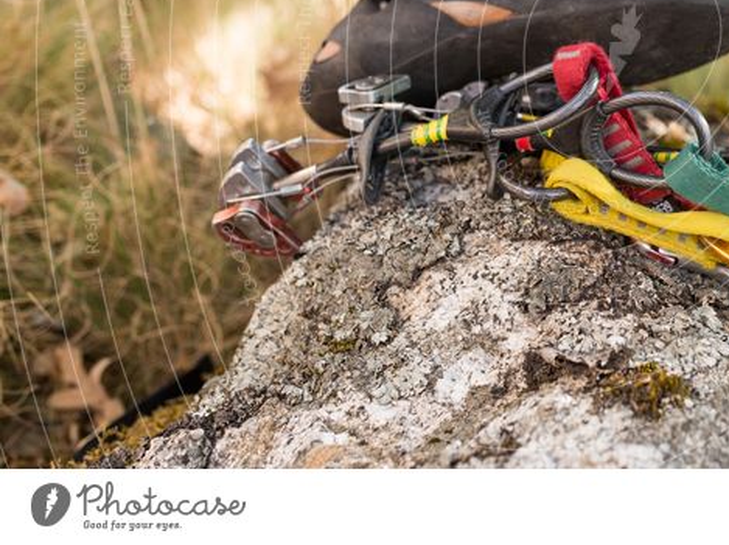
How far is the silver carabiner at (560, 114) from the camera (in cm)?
89.6
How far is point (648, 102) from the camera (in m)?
0.893
